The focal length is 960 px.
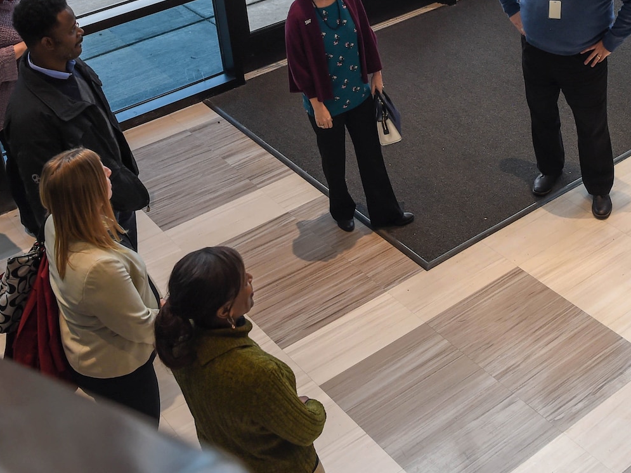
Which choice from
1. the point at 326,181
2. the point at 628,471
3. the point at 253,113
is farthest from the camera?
the point at 253,113

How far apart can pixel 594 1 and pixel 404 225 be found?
1.48 metres

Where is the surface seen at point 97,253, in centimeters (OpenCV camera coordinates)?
(-62, 5, 284)

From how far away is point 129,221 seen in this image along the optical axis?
4011mm

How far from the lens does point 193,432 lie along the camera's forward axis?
153 inches

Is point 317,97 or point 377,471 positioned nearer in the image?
point 377,471

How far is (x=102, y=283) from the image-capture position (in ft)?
9.35

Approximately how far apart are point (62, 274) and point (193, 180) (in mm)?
2747

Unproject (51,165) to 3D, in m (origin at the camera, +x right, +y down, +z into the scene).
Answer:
(-0.74, -0.20, 2.78)

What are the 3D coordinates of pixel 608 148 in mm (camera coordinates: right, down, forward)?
(1482, -442, 4728)

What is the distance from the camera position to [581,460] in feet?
11.8

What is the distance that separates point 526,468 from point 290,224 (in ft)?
6.58

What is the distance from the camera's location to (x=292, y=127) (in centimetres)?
591

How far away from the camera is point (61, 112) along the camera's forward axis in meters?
3.47

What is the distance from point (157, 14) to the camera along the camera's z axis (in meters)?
6.20

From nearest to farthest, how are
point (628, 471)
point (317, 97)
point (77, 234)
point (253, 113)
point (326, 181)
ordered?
point (77, 234)
point (628, 471)
point (317, 97)
point (326, 181)
point (253, 113)

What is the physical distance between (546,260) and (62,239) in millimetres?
2586

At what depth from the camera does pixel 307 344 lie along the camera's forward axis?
14.2ft

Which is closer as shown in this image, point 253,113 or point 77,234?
point 77,234

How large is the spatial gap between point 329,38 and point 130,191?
3.87ft

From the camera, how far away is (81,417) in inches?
18.5

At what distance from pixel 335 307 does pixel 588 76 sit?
1.64 m
